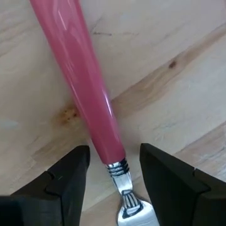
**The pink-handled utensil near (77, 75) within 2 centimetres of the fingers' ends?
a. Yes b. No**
b.

